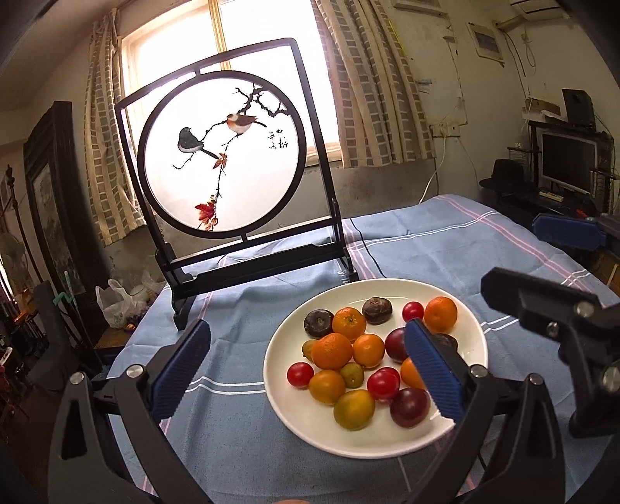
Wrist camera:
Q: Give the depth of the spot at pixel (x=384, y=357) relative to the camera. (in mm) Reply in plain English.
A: About 252 millimetres.
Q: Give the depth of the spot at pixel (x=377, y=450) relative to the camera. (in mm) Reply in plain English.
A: About 140 millimetres.
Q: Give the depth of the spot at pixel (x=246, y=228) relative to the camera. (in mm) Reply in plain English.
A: About 413 millimetres.
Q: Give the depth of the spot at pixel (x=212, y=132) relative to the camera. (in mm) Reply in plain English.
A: About 336 millimetres.
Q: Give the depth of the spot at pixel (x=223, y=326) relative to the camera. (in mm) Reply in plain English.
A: About 371 millimetres.
